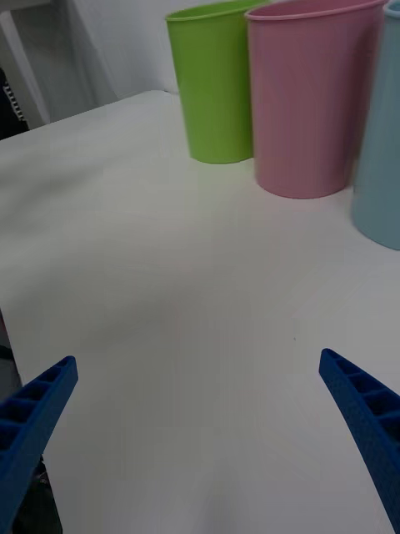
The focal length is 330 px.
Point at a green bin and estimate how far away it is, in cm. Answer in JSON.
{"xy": [210, 56], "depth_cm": 48.1}
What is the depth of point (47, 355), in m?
0.338
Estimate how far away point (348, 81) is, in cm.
37.3
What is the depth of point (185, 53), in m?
0.497
